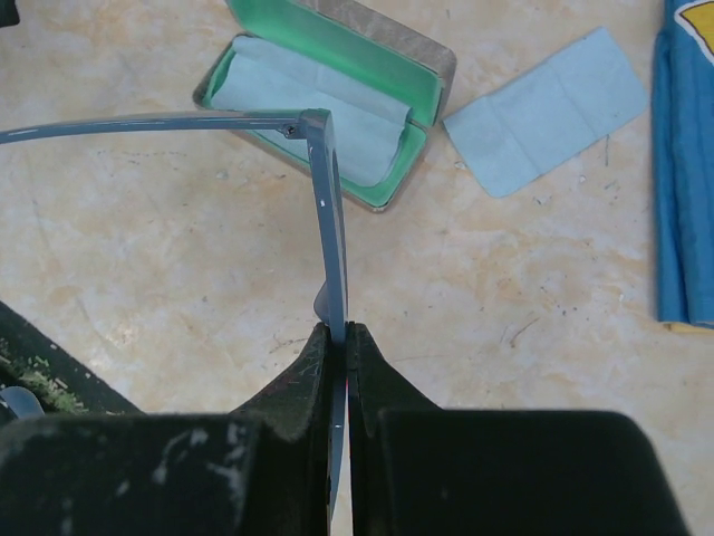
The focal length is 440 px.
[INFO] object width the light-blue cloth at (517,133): 2.6 in
